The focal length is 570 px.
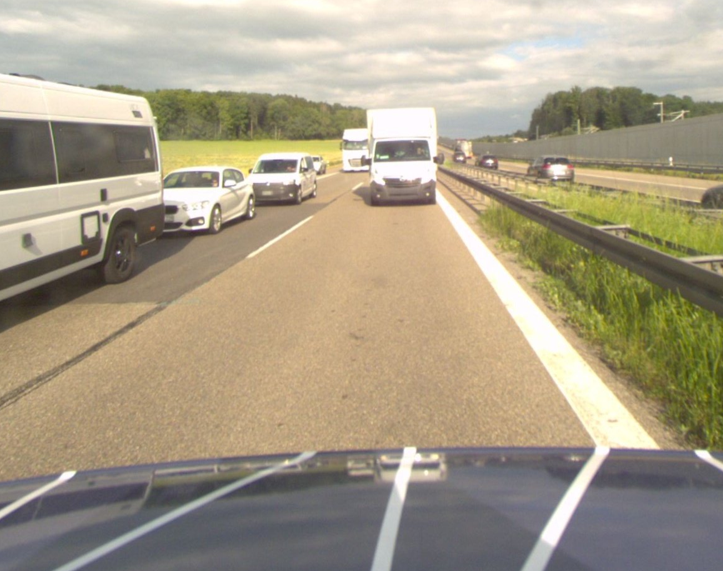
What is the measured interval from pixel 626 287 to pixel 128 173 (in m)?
6.28

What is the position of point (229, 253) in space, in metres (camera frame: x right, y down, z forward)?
(-2.29, -0.61, 10.41)

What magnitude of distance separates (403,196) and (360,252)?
7004 mm

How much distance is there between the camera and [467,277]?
7.67m

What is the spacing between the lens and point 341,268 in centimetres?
886

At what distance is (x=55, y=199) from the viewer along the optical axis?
6.23m

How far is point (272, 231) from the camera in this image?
1331 cm

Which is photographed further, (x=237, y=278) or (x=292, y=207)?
(x=292, y=207)

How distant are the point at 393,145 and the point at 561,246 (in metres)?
11.5

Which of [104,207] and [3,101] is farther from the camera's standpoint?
[104,207]

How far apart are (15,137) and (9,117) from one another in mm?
202

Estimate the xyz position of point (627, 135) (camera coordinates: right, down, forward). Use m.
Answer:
(29.16, -16.06, 57.87)

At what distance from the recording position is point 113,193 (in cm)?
727

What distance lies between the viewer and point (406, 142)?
17512 mm

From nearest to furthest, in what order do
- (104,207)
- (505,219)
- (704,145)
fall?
(104,207) < (505,219) < (704,145)

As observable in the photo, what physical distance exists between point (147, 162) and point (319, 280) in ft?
10.0

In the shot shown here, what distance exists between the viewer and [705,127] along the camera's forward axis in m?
43.4

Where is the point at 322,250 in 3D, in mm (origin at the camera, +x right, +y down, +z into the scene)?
(-655, -659, 10444)

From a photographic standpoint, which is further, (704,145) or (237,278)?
(704,145)

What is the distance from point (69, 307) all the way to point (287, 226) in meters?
7.13

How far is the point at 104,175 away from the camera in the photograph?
23.3ft

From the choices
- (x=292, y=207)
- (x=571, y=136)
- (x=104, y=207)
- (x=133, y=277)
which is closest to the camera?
(x=104, y=207)

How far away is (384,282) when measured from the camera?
25.4ft
